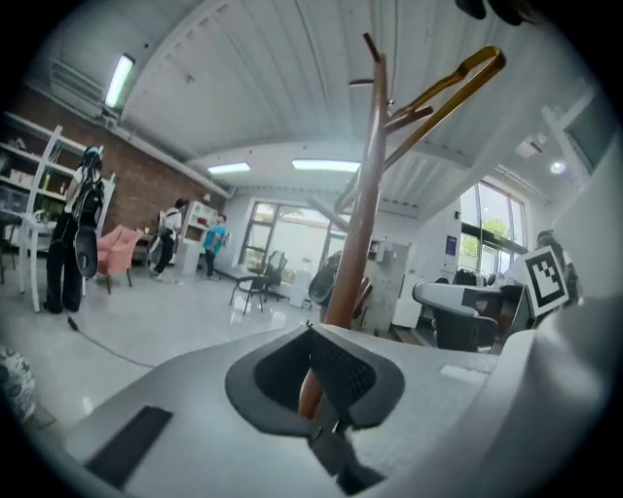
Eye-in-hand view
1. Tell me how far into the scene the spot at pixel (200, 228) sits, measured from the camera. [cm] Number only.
350
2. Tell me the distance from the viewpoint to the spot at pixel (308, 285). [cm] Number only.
323
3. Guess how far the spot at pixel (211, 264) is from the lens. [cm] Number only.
312
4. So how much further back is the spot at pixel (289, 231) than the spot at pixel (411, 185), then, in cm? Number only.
165
